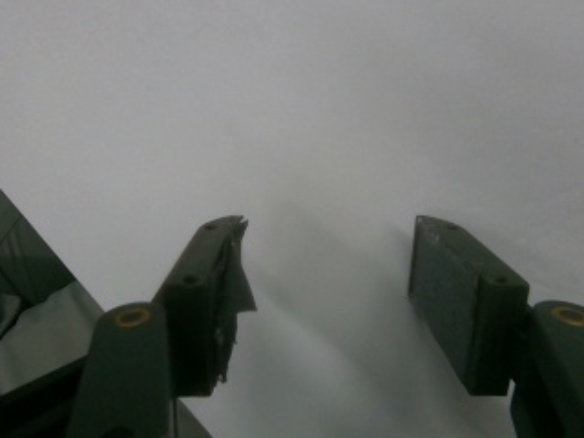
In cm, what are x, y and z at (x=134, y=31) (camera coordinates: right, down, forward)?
(-6.0, -7.2, 15.1)

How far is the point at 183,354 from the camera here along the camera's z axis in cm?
7.1

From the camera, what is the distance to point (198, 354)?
0.071 metres

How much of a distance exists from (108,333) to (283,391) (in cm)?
7.2

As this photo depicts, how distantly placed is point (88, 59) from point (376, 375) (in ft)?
0.505

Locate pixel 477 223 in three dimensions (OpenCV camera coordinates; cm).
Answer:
(5.3, 0.1, 11.3)

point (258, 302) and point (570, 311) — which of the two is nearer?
point (570, 311)

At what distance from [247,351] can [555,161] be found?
0.352 ft

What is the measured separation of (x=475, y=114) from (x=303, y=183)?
0.185ft

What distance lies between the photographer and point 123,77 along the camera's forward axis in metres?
0.148

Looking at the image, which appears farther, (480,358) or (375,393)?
(375,393)

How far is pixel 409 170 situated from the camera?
4.78 inches

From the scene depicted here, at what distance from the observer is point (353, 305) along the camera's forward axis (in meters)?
0.119

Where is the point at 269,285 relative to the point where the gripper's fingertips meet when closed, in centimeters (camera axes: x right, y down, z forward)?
(-1.6, 1.4, 1.0)

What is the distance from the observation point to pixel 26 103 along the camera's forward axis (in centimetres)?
15.4

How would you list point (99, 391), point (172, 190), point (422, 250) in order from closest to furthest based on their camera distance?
point (99, 391) < point (422, 250) < point (172, 190)

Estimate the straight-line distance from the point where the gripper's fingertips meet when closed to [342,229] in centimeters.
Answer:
1.3

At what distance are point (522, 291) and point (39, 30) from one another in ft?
0.629

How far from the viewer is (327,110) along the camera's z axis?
0.130 metres

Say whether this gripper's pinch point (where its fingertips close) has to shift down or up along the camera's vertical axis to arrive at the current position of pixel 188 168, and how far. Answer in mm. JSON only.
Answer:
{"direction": "up", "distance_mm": 24}

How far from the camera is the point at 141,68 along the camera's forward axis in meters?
0.147

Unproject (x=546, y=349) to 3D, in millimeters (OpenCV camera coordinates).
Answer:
(38, 20, 59)

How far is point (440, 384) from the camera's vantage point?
0.098 metres

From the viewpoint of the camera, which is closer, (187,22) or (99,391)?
(99,391)

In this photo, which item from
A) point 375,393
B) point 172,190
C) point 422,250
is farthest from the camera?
point 172,190

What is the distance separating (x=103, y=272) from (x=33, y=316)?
15.0cm

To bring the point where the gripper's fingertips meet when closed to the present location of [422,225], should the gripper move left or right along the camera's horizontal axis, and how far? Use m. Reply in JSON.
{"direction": "right", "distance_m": 0.022}
